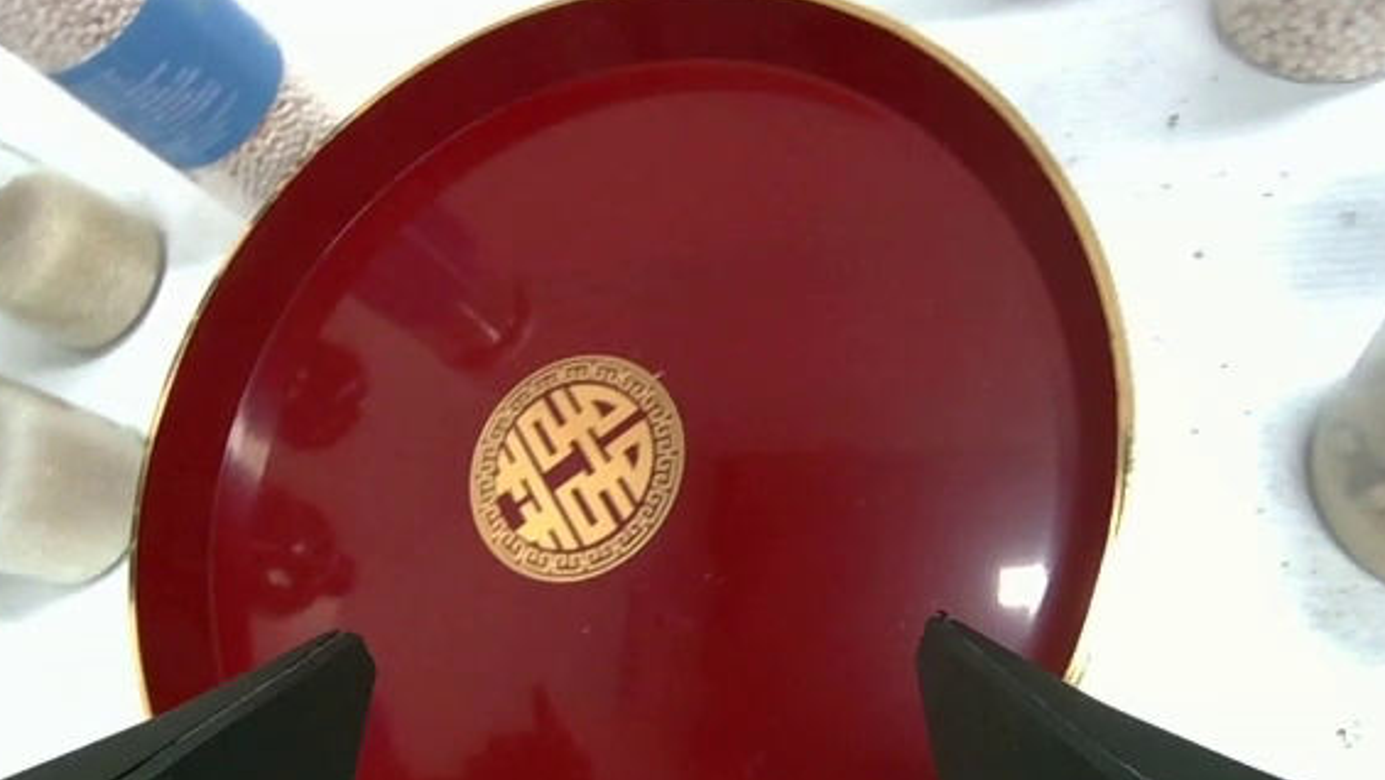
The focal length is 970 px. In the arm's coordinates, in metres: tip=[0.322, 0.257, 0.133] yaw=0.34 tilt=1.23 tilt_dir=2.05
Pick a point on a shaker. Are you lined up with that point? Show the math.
Shaker: at (23, 239)
Going straight down, the gripper lands at: (814, 725)
Gap right in the picture ≈ -0.261 m
Gap up in the picture ≈ 0.178 m
Picture right, in the arm's axes = (cos(yaw), sin(yaw)) = (cos(0.34), sin(0.34)) = (0.943, 0.333)
Picture up, in the arm's axes = (-sin(yaw), cos(yaw)) = (-0.333, 0.943)
Move = gap right × picture right + gap up × picture up = -0.261 × (0.943, 0.333) + 0.178 × (-0.333, 0.943) = (-0.305, 0.081) m
New position = tip + move = (0.322, 0.257) + (-0.305, 0.081) = (0.017, 0.338) m
Length of the move = √((-0.305)² + 0.081²) = 0.316 m
Lined up (within 0.02 m)? 0.316 ≥ 0.02, so no
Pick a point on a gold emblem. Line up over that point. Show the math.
Gold emblem: at (579, 455)
Going straight down, the gripper lands at: (814, 725)
Gap right in the picture ≈ -0.066 m
Gap up in the picture ≈ 0.083 m
Picture right, in the arm's axes = (cos(yaw), sin(yaw)) = (cos(0.34), sin(0.34)) = (0.943, 0.333)
Picture up, in the arm's axes = (-sin(yaw), cos(yaw)) = (-0.333, 0.943)
Move = gap right × picture right + gap up × picture up = -0.066 × (0.943, 0.333) + 0.083 × (-0.333, 0.943) = (-0.090, 0.056) m
New position = tip + move = (0.322, 0.257) + (-0.090, 0.056) = (0.232, 0.313) m
Length of the move = √((-0.090)² + 0.056²) = 0.106 m
Lined up already (within 0.02 m)? 0.106 ≥ 0.02, so no
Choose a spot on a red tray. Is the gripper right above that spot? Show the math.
Red tray: at (665, 356)
Going straight down, the gripper lands at: (814, 725)
Gap right in the picture ≈ -0.038 m
Gap up in the picture ≈ 0.110 m
Picture right, in the arm's axes = (cos(yaw), sin(yaw)) = (cos(0.34), sin(0.34)) = (0.943, 0.333)
Picture up, in the arm's axes = (-sin(yaw), cos(yaw)) = (-0.333, 0.943)
Move = gap right × picture right + gap up × picture up = -0.038 × (0.943, 0.333) + 0.110 × (-0.333, 0.943) = (-0.072, 0.091) m
New position = tip + move = (0.322, 0.257) + (-0.072, 0.091) = (0.250, 0.348) m
Length of the move = √((-0.072)² + 0.091²) = 0.116 m
Lined up (within 0.02 m)? 0.116 ≥ 0.02, so no
